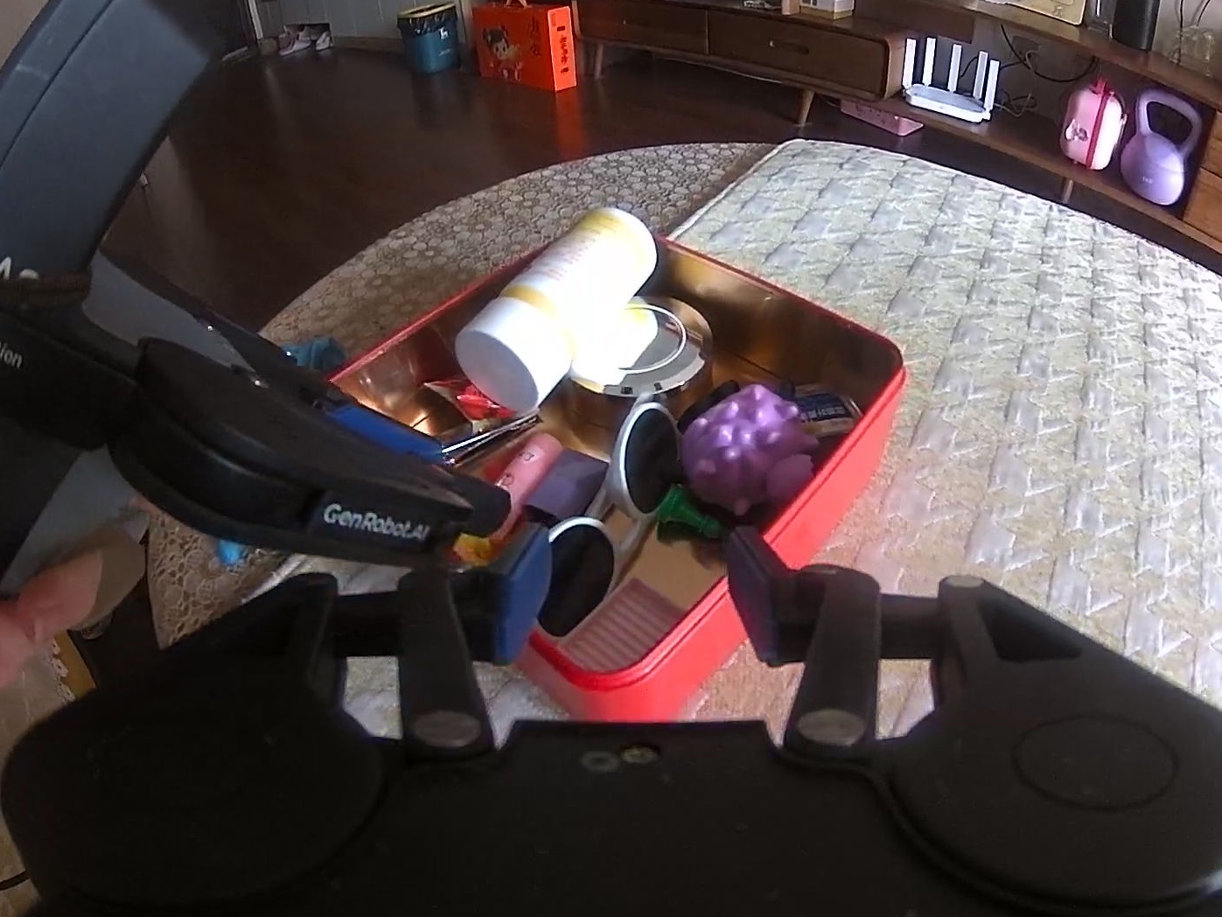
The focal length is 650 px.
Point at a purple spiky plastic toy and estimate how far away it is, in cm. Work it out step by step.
Location: (744, 453)
Endpoints: (692, 487), (800, 423)
Size in the image = sqrt((800 - 692)**2 + (487 - 423)**2) = 126 px
Real size ~ 4.9 cm
Depth = focal length * real size / size in the image = 650 * 4.9 / 126 = 25.3 cm
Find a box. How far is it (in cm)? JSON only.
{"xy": [521, 42], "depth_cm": 208.6}
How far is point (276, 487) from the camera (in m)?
0.10
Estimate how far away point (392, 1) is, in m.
2.70
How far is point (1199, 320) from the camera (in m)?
0.35
